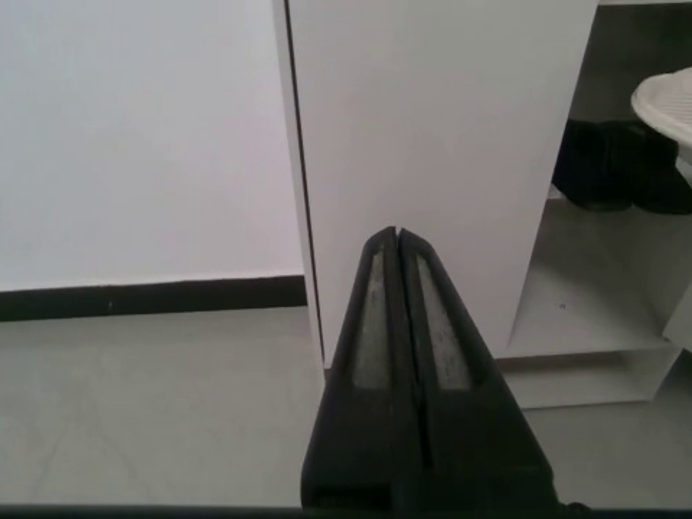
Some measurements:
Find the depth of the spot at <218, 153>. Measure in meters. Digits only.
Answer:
0.784
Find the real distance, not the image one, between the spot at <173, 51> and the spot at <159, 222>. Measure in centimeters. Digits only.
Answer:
30.1
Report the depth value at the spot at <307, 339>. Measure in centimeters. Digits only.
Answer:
91.1
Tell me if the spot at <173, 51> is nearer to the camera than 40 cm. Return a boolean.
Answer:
False
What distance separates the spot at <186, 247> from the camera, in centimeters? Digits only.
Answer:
89.1
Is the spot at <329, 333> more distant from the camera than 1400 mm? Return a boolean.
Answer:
False
